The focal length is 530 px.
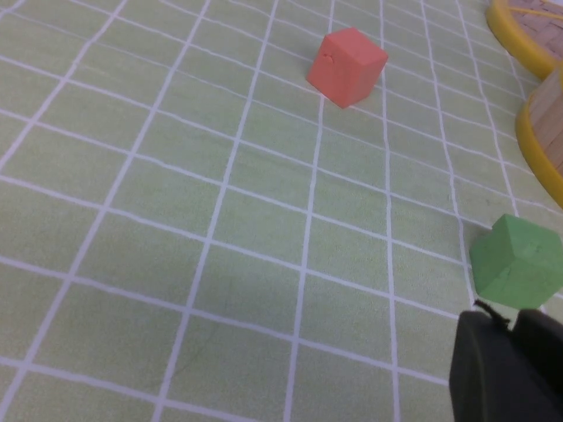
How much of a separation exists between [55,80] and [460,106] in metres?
0.30

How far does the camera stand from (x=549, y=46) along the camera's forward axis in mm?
540

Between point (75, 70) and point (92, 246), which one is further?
point (75, 70)

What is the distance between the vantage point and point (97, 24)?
13.06 inches

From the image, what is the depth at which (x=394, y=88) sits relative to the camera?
1.348 feet

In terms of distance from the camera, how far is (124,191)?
0.827ft

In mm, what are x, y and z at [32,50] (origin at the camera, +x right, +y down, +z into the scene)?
(-136, -88, 296)

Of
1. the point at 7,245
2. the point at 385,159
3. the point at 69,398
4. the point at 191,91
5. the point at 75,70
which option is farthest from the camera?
the point at 385,159

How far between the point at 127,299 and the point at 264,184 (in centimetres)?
10.2

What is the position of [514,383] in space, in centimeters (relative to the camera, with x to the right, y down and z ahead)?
(3.8, 2.8, 8.6)

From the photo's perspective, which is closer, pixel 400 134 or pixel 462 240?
pixel 462 240

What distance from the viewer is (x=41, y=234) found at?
22.2 cm

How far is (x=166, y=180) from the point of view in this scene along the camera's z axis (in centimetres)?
26.6

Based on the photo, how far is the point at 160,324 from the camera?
0.21 metres

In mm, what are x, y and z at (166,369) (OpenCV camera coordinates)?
(-44, 60, 202)

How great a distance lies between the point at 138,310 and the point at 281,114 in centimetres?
16.8

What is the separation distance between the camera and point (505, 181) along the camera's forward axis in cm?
37.7

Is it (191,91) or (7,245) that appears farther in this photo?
(191,91)

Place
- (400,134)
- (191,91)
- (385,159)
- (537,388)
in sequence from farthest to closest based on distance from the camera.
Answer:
(400,134)
(385,159)
(191,91)
(537,388)

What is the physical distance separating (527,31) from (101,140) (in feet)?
1.55

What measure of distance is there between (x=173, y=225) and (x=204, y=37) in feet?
0.56

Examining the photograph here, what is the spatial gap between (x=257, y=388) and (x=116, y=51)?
0.713ft

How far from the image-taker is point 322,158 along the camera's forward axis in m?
0.32
